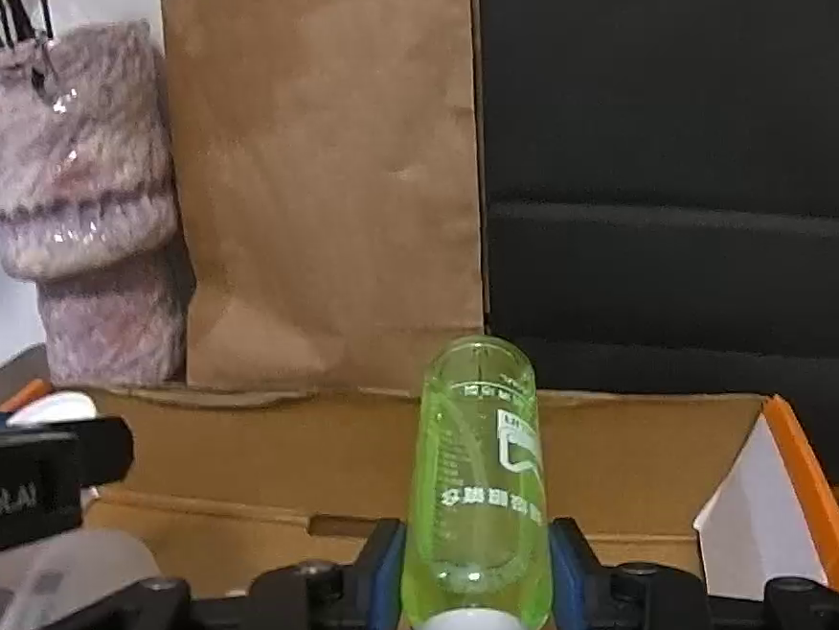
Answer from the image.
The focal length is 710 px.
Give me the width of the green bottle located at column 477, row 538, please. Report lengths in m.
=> 0.026m
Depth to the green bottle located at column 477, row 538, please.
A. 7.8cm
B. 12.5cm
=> B.
